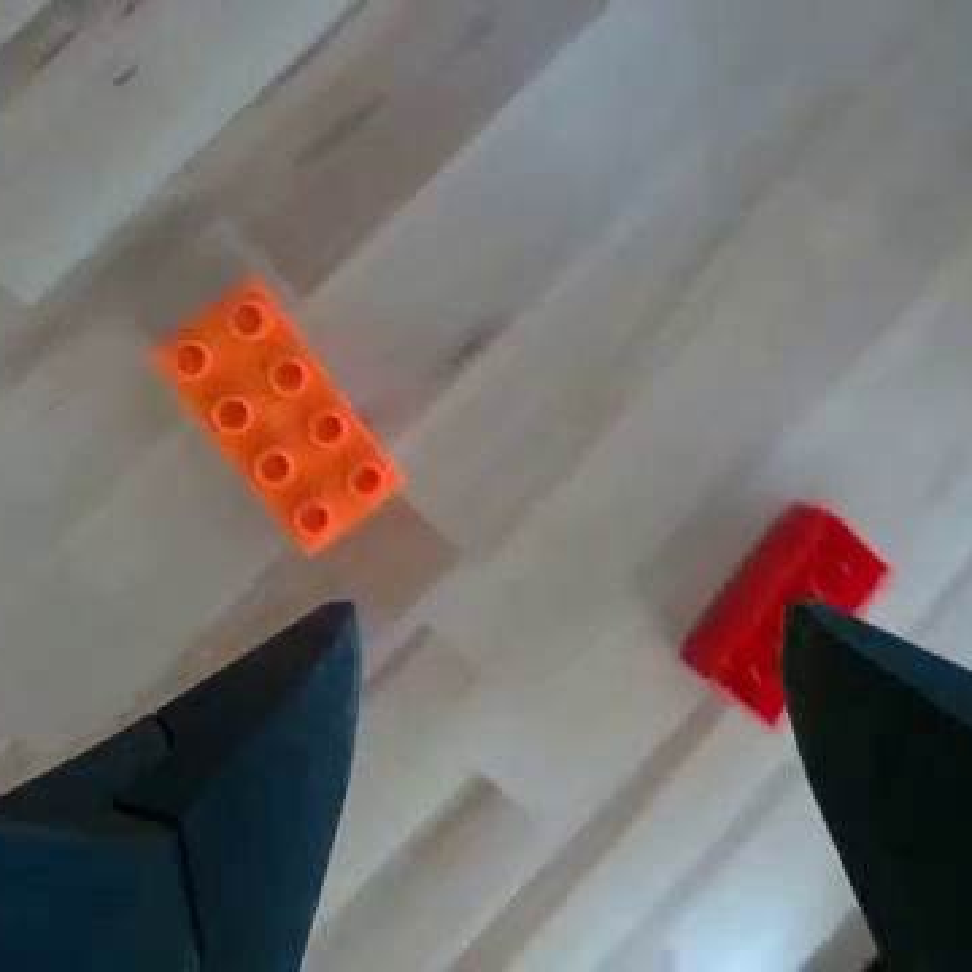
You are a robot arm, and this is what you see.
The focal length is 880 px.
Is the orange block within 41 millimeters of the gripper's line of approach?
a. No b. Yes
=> a
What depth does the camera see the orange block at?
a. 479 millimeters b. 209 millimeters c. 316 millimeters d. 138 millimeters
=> b
